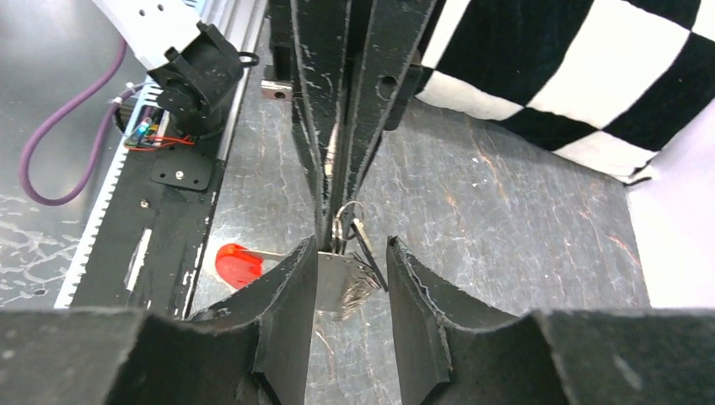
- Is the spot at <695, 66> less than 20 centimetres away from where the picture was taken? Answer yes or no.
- no
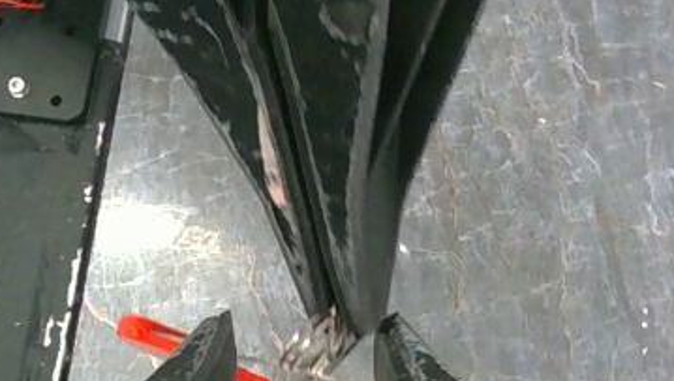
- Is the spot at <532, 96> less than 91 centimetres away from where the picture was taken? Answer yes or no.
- yes
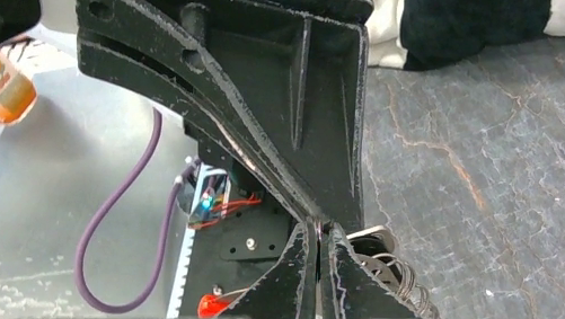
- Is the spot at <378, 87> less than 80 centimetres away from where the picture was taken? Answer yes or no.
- yes
